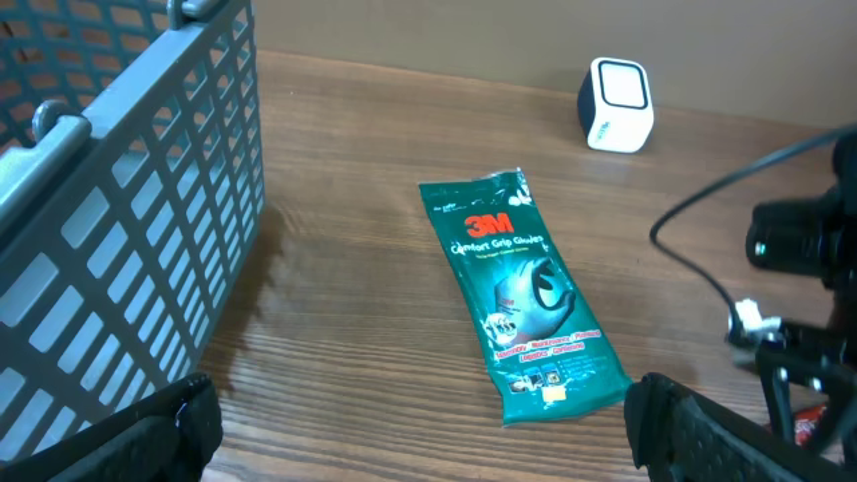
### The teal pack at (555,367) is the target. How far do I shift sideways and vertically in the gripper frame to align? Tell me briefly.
You'd move 11.3 centimeters to the right and 20.3 centimeters down.

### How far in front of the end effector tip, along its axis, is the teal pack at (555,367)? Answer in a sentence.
The forward offset of the teal pack at (555,367) from the gripper's fingertips along the approach axis is 23.2 centimeters.

